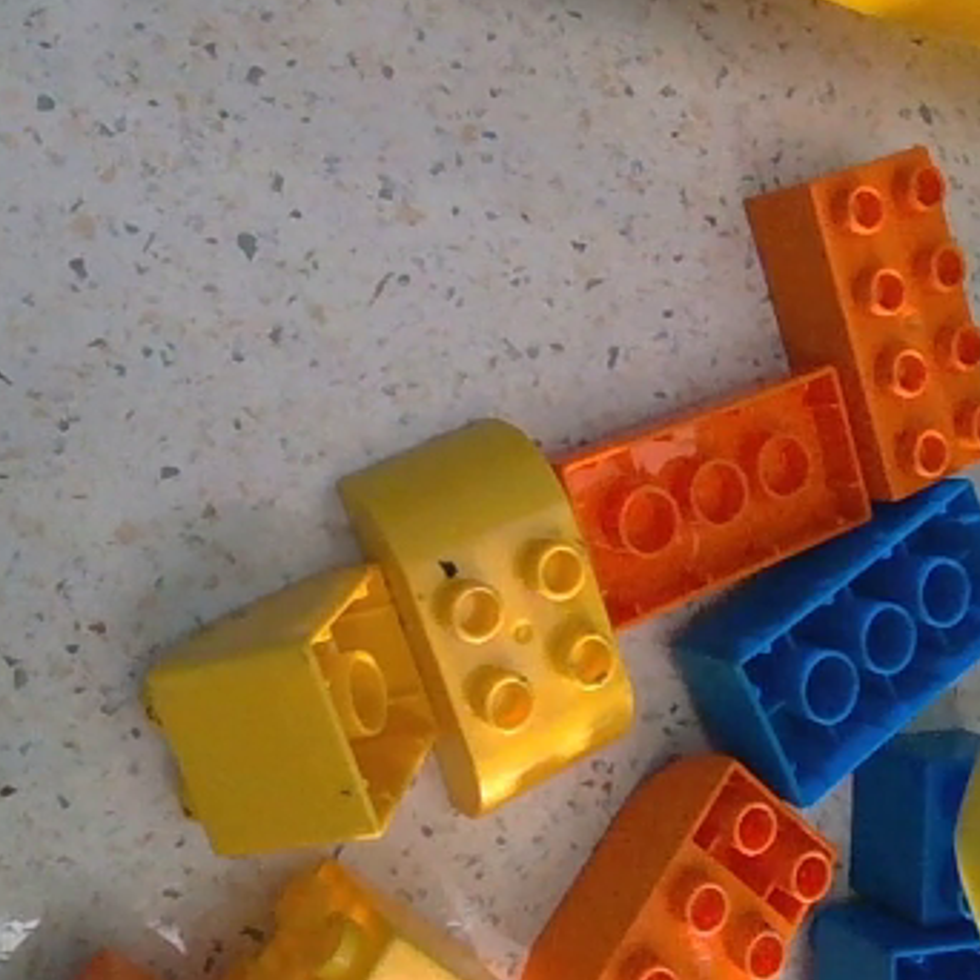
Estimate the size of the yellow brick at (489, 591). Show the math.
True size ≈ 6.0 cm
Opposite edges: (433, 438), (555, 772)
Size in the image = √((555 − 433)² + (772 − 438)²) = 356 px
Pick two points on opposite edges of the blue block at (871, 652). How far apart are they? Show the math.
True size ≈ 3.6 cm
Opposite edges: (800, 557), (915, 711)
Size in the image = √((915 − 800)² + (711 − 557)²) = 192 px
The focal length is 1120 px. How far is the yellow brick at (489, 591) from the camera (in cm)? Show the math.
Distance = focal length × true size / size in the image = 1120 × 6.0 / 356 = 18.9 cm
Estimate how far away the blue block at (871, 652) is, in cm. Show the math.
Distance = focal length × true size / size in the image = 1120 × 3.6 / 192 = 21.0 cm
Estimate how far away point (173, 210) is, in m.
0.183
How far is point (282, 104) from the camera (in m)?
0.190
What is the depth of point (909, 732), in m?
0.236
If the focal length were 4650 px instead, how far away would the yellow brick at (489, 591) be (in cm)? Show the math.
Distance = focal length × true size / size in the image = 4650 × 6.0 / 356 = 78.4 cm
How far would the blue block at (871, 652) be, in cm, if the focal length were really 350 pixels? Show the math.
Distance = focal length × true size / size in the image = 350 × 3.6 / 192 = 6.6 cm
